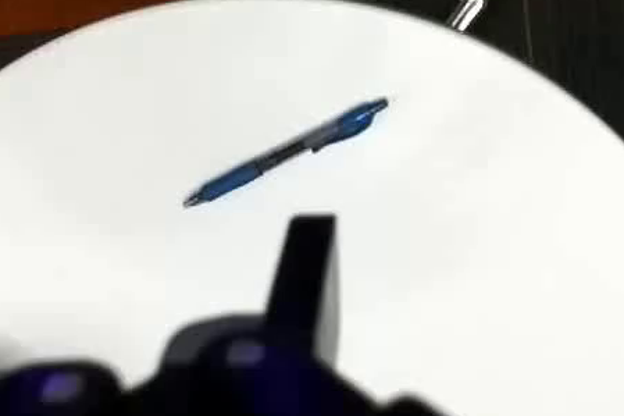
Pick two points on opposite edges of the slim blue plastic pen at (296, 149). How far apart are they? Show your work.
Real span ≈ 14.4 cm
Edges: (184, 206), (388, 104)
Span in the image = √((388 - 184)² + (206 - 104)²) = 228 px
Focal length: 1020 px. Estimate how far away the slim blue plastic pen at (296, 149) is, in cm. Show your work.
Depth = focal length × real span / span in the image = 1020 × 14.4 / 228 = 64.4 cm
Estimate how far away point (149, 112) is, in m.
0.615
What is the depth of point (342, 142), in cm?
62.5
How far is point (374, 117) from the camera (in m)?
0.620
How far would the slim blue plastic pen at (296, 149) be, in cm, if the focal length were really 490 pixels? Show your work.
Depth = focal length × real span / span in the image = 490 × 14.4 / 228 = 30.9 cm
